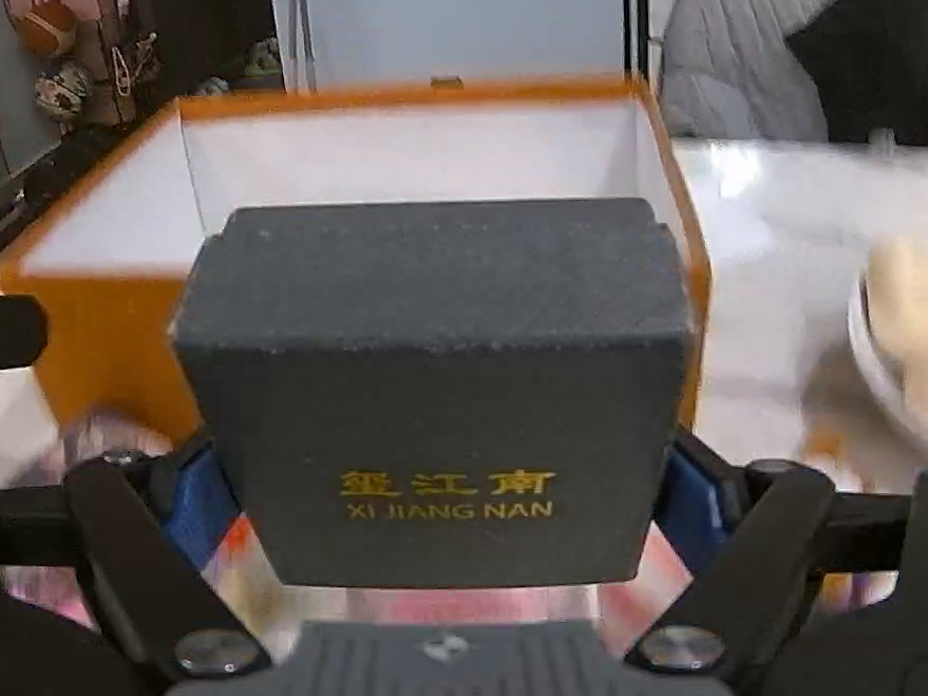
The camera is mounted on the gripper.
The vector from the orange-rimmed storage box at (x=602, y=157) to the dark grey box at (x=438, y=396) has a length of 0.386 m.
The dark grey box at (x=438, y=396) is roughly 0.061 m across.
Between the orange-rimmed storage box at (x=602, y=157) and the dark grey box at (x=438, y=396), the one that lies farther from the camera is the orange-rimmed storage box.
